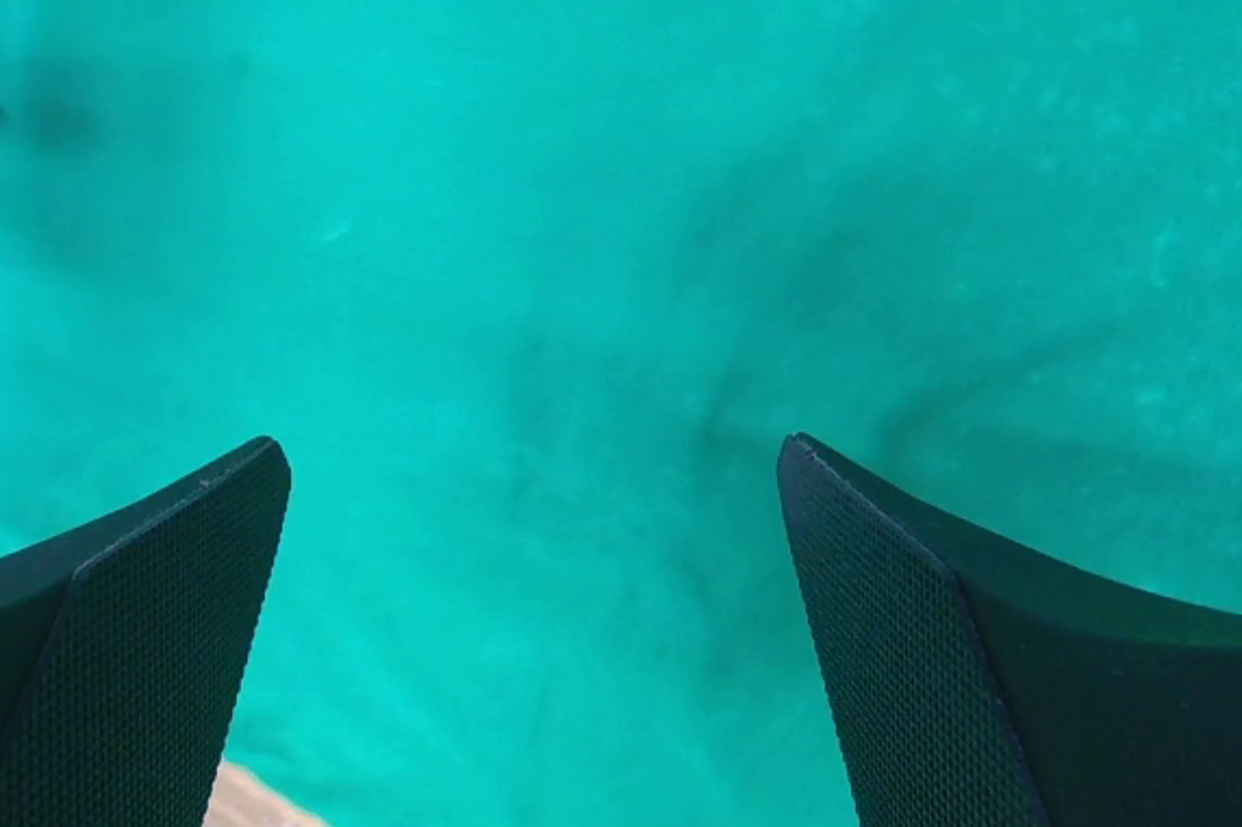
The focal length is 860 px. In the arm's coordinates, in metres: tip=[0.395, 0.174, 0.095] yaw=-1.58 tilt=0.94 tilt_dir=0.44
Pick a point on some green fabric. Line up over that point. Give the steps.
Green fabric: pixel (535, 163)
Going straight down, the gripper lands at: (699, 401)
Error right in the image ≈ -0.047 m
Error up in the image ≈ 0.064 m
Image right, in the arm's axes = (cos(yaw), sin(yaw)) = (cos(-1.58), sin(-1.58)) = (-0.009, -1.000)
Image up, in the arm's axes = (-sin(yaw), cos(yaw)) = (1.000, -0.009)
Move = error right × image right + error up × image up = -0.047 × (-0.009, -1.000) + 0.064 × (1.000, -0.009) = (0.064, 0.046) m
New position = tip + move = (0.395, 0.174) + (0.064, 0.046) = (0.459, 0.220) m
Distance to move = √(0.064² + 0.046²) = 0.079 m
Lined up already (within 0.02 m)? 0.079 ≥ 0.02, so no
